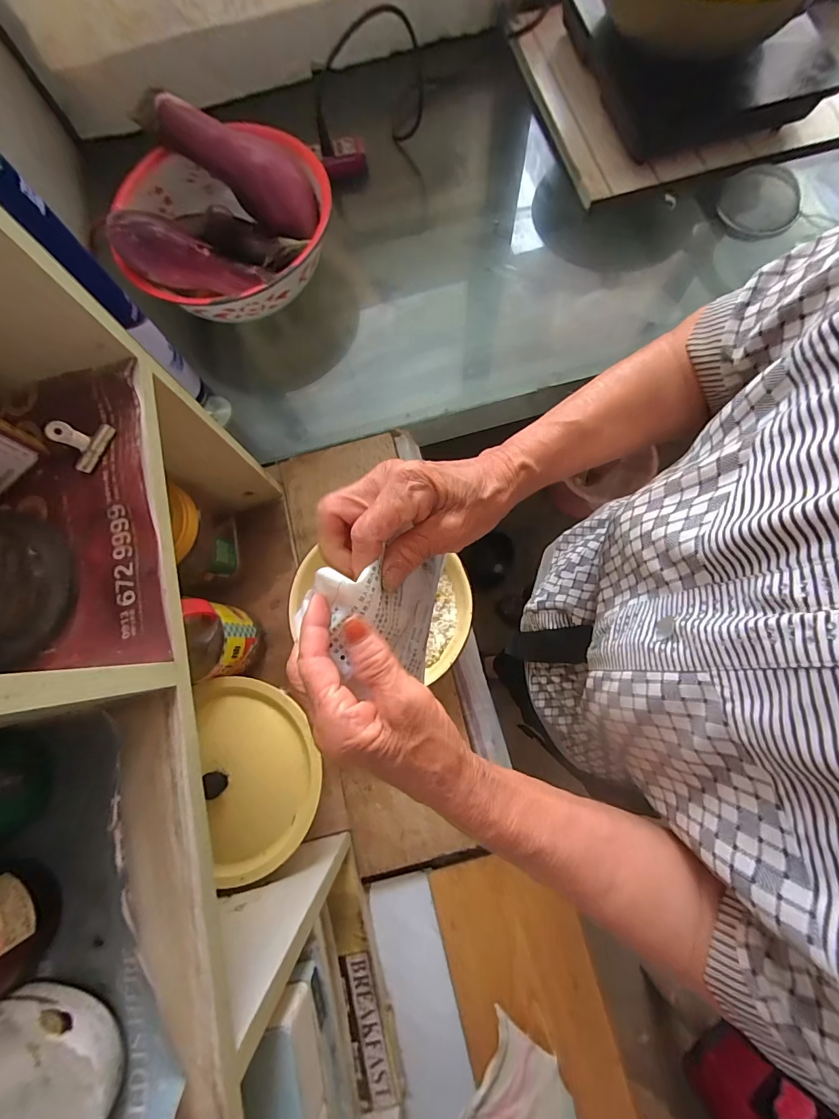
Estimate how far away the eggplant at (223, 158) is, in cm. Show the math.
Edge pixels: (149, 90), (315, 231)
Actual size ≈ 28.6 cm
Size in the image = √((315 - 149)² + (231 - 90)²) = 218 px
Focal length ≈ 420 px
Distance = focal length × actual size / size in the image = 420 × 28.6 / 218 = 55.1 cm
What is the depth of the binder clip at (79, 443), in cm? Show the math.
Edge pixels: (43, 431), (115, 431)
Actual size ≈ 5.4 cm
Size in the image = 115 - 43 = 72 px
Distance = focal length × actual size / size in the image = 420 × 5.4 / 72 = 31.5 cm
